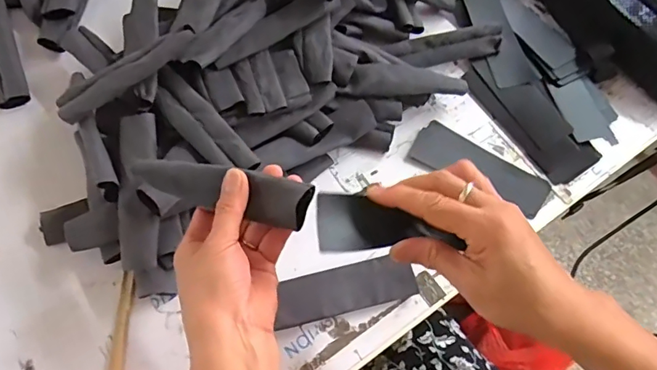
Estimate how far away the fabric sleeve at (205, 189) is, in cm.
37.7
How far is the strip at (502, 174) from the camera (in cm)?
54.6
